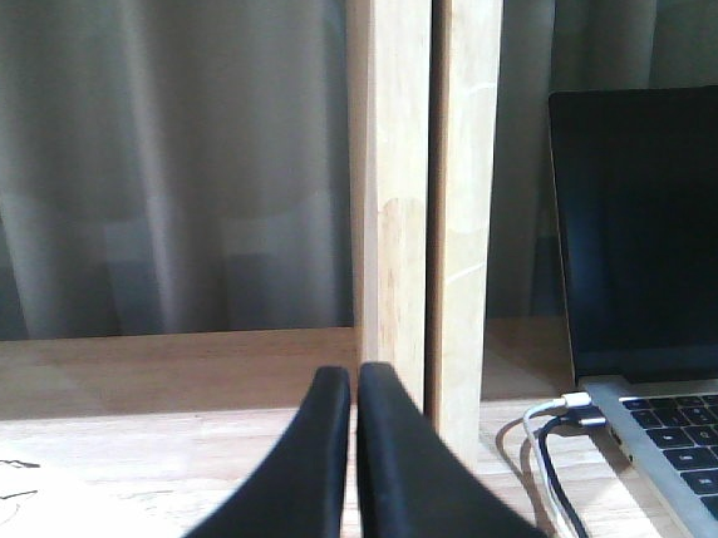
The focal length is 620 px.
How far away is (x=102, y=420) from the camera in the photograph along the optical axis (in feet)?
1.44

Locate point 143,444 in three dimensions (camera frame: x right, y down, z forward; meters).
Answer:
(-0.142, 0.116, 0.415)

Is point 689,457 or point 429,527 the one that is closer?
point 429,527

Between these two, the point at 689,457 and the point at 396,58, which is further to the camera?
the point at 689,457

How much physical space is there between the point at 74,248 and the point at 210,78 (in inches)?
8.24

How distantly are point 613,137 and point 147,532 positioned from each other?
410 millimetres

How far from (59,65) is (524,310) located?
1.581 feet

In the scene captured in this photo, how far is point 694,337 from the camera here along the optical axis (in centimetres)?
46.1

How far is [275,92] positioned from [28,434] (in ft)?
1.11

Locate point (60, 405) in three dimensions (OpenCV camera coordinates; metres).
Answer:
(-0.218, 0.100, 0.460)

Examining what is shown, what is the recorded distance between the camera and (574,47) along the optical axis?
0.56 metres

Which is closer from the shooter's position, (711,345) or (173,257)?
(711,345)

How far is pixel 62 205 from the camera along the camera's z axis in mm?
578

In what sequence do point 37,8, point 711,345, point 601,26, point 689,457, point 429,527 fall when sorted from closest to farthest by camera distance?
point 429,527
point 689,457
point 711,345
point 37,8
point 601,26

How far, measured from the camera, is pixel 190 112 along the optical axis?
56.0 centimetres

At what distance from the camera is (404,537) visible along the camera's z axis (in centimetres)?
6.6

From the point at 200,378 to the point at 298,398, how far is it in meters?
0.09

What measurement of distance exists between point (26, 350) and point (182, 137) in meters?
0.23

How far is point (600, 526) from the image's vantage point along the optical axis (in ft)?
1.13

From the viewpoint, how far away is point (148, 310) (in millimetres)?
618

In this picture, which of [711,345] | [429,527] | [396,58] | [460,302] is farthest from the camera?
[711,345]

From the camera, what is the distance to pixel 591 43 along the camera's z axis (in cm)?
56.4

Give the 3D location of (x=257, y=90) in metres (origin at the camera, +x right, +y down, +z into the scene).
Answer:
(-0.092, -0.162, 0.561)
